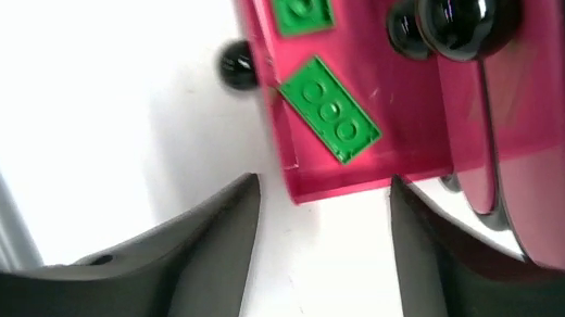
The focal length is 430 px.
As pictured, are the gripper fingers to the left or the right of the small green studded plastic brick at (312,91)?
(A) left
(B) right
B
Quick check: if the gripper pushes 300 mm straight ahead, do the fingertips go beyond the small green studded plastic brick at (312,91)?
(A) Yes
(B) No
A
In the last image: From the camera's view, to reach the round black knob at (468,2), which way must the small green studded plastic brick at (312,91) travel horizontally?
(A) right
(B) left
A
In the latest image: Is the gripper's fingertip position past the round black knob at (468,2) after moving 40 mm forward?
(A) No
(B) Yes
B
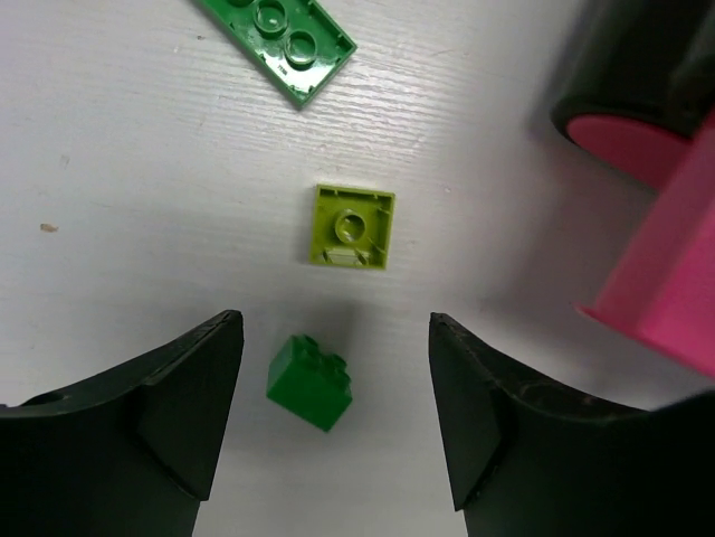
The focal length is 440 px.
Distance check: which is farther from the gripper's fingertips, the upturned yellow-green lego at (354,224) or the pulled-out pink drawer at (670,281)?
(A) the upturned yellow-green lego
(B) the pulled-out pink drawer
B
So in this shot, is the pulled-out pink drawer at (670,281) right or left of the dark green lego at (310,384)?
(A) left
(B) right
B
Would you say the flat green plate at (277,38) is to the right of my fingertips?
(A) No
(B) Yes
A
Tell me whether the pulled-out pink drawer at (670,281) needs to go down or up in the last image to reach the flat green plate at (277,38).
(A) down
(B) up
B
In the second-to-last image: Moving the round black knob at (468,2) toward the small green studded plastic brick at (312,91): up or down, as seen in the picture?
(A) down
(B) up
A
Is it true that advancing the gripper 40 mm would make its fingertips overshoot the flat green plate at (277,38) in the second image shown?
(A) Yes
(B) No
B
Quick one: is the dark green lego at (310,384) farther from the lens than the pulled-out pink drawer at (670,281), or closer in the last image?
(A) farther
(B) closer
A
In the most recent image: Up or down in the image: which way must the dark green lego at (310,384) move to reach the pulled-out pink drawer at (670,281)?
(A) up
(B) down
A
